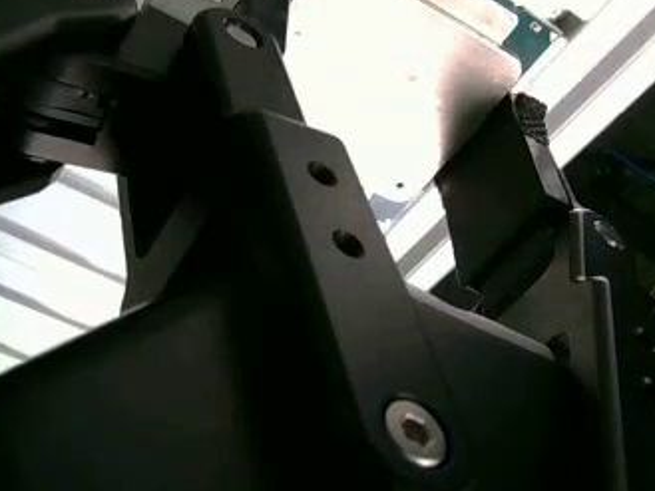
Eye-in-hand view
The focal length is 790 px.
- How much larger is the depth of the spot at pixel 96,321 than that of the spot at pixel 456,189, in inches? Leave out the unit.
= 8.6
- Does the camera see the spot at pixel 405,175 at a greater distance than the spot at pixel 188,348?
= yes
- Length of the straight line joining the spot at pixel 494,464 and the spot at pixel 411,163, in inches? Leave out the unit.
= 3.6
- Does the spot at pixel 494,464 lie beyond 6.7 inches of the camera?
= no
